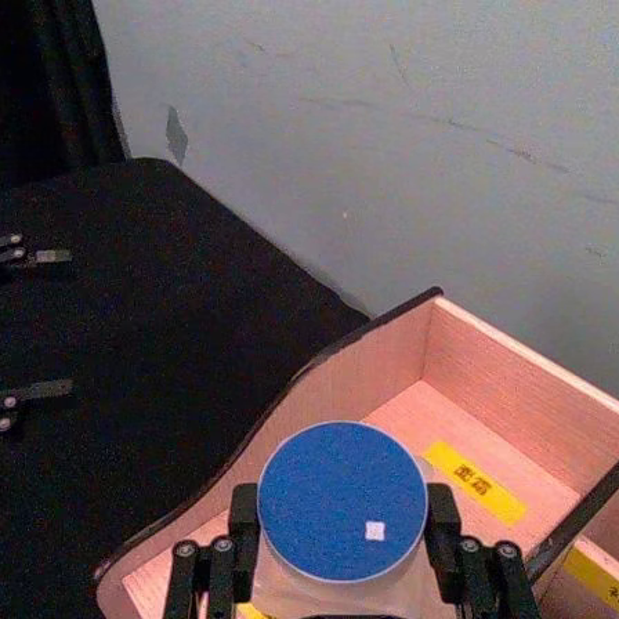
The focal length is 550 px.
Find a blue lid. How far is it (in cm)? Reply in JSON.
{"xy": [343, 493], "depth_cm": 14.7}
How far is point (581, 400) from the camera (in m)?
0.214
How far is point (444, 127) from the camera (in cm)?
32.2
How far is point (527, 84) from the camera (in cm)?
26.7
